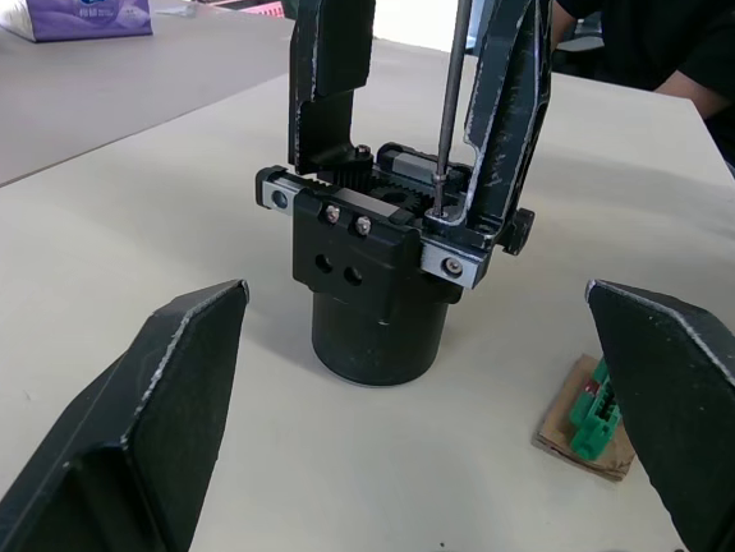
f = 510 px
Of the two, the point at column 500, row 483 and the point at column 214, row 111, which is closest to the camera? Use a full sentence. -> Of the point at column 214, row 111 and the point at column 500, row 483, the one nearer the lens is the point at column 500, row 483.
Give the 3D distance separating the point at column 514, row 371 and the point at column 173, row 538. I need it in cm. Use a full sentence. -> The point at column 173, row 538 lies at a distance from the point at column 514, row 371 of about 13.9 centimeters.
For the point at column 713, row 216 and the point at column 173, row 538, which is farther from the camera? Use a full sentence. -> In terms of distance to the camera, between the point at column 713, row 216 and the point at column 173, row 538 the larger belongs to the point at column 713, row 216.
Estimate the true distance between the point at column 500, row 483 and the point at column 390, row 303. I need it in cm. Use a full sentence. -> The distance of the point at column 500, row 483 from the point at column 390, row 303 is about 6.3 centimeters.
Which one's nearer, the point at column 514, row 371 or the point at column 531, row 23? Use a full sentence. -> Comparing how far the point at column 514, row 371 and the point at column 531, row 23 are from the camera, the nearer is the point at column 531, row 23.
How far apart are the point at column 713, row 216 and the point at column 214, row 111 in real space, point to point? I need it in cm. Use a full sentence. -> The distance of the point at column 713, row 216 from the point at column 214, row 111 is about 34.7 centimeters.
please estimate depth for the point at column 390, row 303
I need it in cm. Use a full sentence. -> The depth of the point at column 390, row 303 is 13.7 centimeters.
